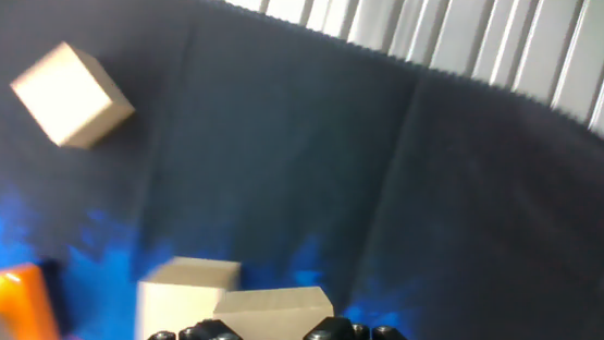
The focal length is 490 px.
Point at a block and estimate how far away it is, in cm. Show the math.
Location: (69, 94)
Endpoints: (42, 59), (101, 136)
Apparent size = √((101 - 42)² + (136 - 59)²) = 97 px
Real size ≈ 8.2 cm
Distance from the camera = focal length · real size / apparent size = 490 · 8.2 / 97 = 41.4 cm
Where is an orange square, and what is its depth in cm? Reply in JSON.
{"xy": [11, 289], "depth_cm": 42.4}
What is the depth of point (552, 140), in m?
0.462
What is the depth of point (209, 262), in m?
0.473
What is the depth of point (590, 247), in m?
0.467
